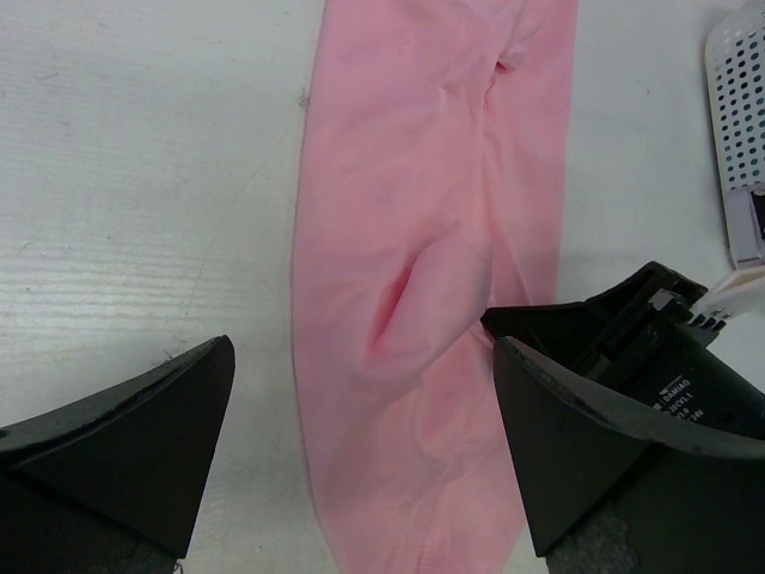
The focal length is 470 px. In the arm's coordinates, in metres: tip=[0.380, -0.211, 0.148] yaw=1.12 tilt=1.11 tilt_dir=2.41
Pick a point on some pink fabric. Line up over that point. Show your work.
Pink fabric: pixel (432, 203)
Going straight down, the gripper lands at: (259, 352)
Offset right in the image ≈ 0.112 m
Offset up in the image ≈ 0.104 m
Image right, in the arm's axes = (cos(yaw), sin(yaw)) = (cos(1.12), sin(1.12)) = (0.436, 0.900)
Image up, in the arm's axes = (-sin(yaw), cos(yaw)) = (-0.900, 0.436)
Move = offset right × image right + offset up × image up = 0.112 × (0.436, 0.900) + 0.104 × (-0.900, 0.436) = (-0.045, 0.146) m
Goal = tip + move = (0.380, -0.211) + (-0.045, 0.146) = (0.335, -0.065) m
Distance to move = √((-0.045)² + 0.146²) = 0.153 m
Already lined up (within 0.02 m)? 0.153 ≥ 0.02, so no
